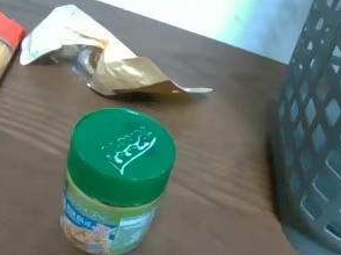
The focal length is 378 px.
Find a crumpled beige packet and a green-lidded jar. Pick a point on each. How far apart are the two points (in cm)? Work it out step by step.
Crumpled beige packet: pixel (95, 51), depth ≈ 40.5 cm
Green-lidded jar: pixel (119, 184), depth ≈ 21.1 cm
Gap in the image plane ≈ 13.1 cm
Depth gap = 40.5 - 21.1 = 19.4 cm
Straight-line distance = sqrt(gap in the image plane^2 + depth gap^2) = sqrt(13.1^2 + 19.4^2) = 23.4 cm
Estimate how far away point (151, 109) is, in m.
0.41
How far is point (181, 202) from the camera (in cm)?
32.3
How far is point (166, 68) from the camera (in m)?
0.49
